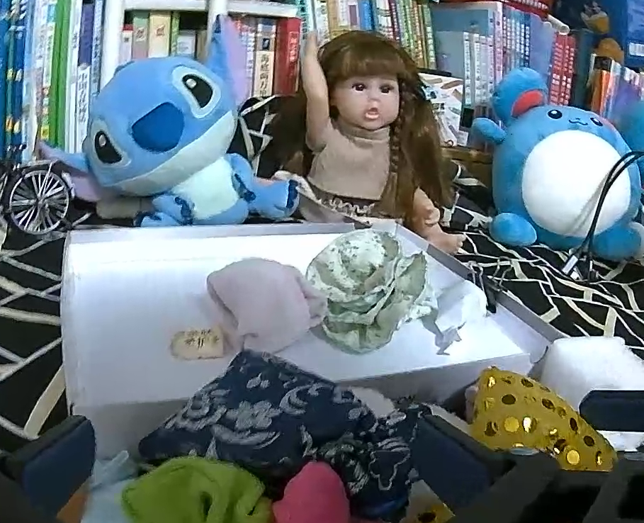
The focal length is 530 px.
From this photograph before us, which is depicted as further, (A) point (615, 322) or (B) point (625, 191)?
(B) point (625, 191)

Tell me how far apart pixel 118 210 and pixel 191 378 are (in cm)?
29.8

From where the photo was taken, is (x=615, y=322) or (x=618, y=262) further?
(x=618, y=262)

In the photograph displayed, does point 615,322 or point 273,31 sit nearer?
point 615,322

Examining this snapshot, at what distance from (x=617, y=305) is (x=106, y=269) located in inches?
18.85

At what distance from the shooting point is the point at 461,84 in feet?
2.228

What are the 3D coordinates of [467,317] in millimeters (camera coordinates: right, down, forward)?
(101, 38, 355)

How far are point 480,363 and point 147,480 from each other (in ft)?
0.620

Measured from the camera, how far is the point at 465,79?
68.5 cm

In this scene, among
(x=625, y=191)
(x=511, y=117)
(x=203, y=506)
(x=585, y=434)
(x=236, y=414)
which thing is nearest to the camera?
(x=203, y=506)

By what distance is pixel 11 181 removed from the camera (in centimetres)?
43.2

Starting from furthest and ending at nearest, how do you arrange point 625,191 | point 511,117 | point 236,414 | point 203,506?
1. point 511,117
2. point 625,191
3. point 236,414
4. point 203,506

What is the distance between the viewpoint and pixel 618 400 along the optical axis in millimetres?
194

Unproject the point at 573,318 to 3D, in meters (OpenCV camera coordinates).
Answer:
(0.226, 0.047, 0.433)

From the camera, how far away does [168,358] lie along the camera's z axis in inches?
11.22

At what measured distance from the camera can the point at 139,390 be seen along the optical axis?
25.6 centimetres

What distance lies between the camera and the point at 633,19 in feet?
2.319

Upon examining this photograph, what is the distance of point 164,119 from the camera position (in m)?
0.416

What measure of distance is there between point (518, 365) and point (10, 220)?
1.471 feet

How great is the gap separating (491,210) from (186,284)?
1.475 feet

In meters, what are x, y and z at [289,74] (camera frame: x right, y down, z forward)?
(-0.033, -0.211, 0.570)

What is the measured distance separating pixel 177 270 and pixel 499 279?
0.968 feet

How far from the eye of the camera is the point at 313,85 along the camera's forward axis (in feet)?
1.666
